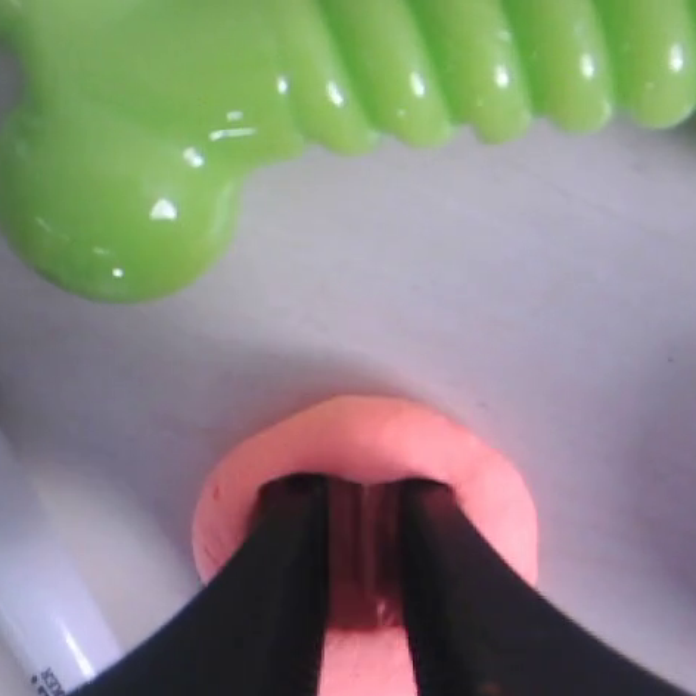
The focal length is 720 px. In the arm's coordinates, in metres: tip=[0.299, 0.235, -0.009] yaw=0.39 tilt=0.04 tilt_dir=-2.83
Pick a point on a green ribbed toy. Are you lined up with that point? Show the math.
Green ribbed toy: at (157, 102)
Going straight down, the gripper lands at: (368, 529)
Offset right in the image ≈ -0.026 m
Offset up in the image ≈ 0.067 m
Image right, in the arm's axes = (cos(yaw), sin(yaw)) = (cos(0.39), sin(0.39)) = (0.925, 0.380)
Image up, in the arm's axes = (-sin(yaw), cos(yaw)) = (-0.380, 0.925)
Move = offset right · image right + offset up · image up = -0.026 · (0.925, 0.380) + 0.067 · (-0.380, 0.925) = (-0.050, 0.052) m
New position = tip + move = (0.299, 0.235) + (-0.050, 0.052) = (0.249, 0.287) m
Length of the move = √((-0.050)² + 0.052²) = 0.072 m
Lined up (within 0.02 m)? 0.072 ≥ 0.02, so no
